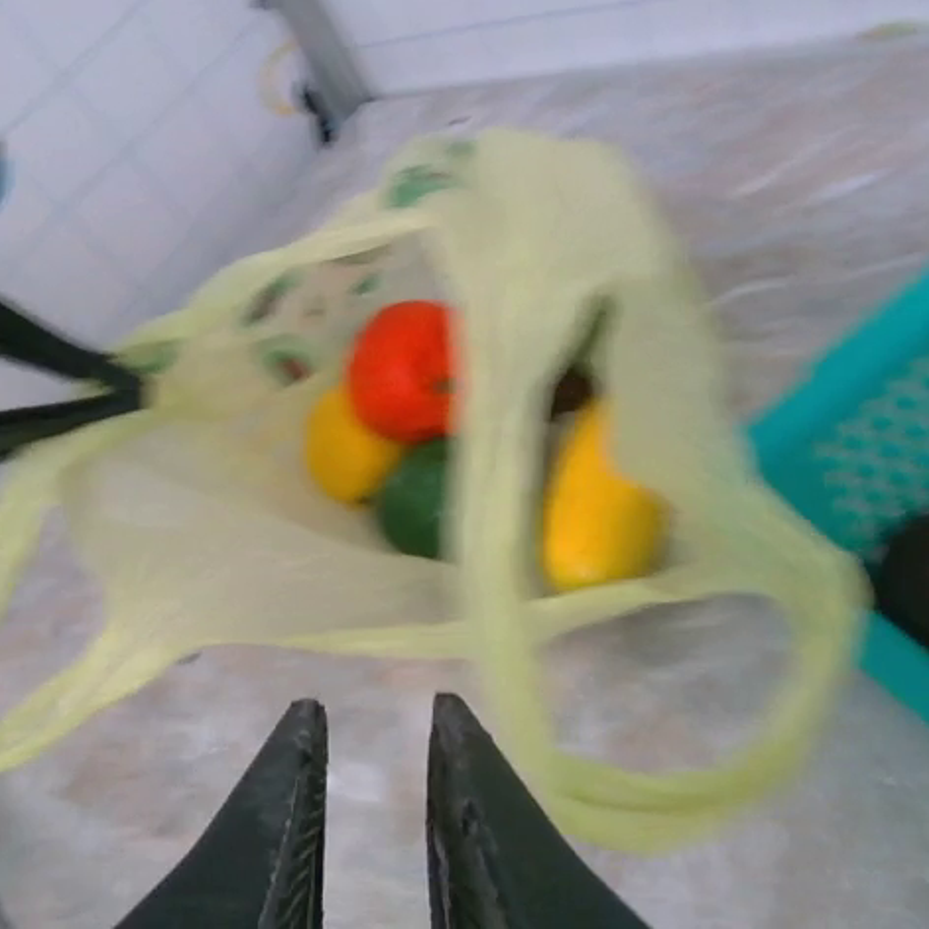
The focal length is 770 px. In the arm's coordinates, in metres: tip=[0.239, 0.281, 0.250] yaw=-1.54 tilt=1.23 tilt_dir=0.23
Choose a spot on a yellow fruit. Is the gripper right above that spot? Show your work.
Yellow fruit: pixel (351, 457)
Where the gripper would land: below the picture
Error right in the picture: about -0.112 m
Error up in the picture: about 0.232 m
Picture right, in the arm's axes = (cos(yaw), sin(yaw)) = (cos(-1.54), sin(-1.54)) = (0.031, -1.000)
Picture up, in the arm's axes = (-sin(yaw), cos(yaw)) = (1.000, 0.031)
Move = error right * picture right + error up * picture up = -0.112 * (0.031, -1.000) + 0.232 * (1.000, 0.031) = (0.229, 0.119) m
New position = tip + move = (0.239, 0.281) + (0.229, 0.119) = (0.468, 0.400) m
Length of the move = sqrt(0.229^2 + 0.119^2) = 0.258 m
Lined up (within 0.02 m)? 0.258 >= 0.02, so no
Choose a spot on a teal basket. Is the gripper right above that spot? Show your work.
Teal basket: pixel (876, 441)
Where the gripper would land: below the picture
Error right in the picture: about 0.100 m
Error up in the picture: about 0.135 m
Picture right, in the arm's axes = (cos(yaw), sin(yaw)) = (cos(-1.54), sin(-1.54)) = (0.031, -1.000)
Picture up, in the arm's axes = (-sin(yaw), cos(yaw)) = (1.000, 0.031)
Move = error right * picture right + error up * picture up = 0.100 * (0.031, -1.000) + 0.135 * (1.000, 0.031) = (0.138, -0.096) m
New position = tip + move = (0.239, 0.281) + (0.138, -0.096) = (0.377, 0.185) m
Length of the move = sqrt(0.138^2 + (-0.096)^2) = 0.168 m
Lined up (within 0.02 m)? 0.168 >= 0.02, so no
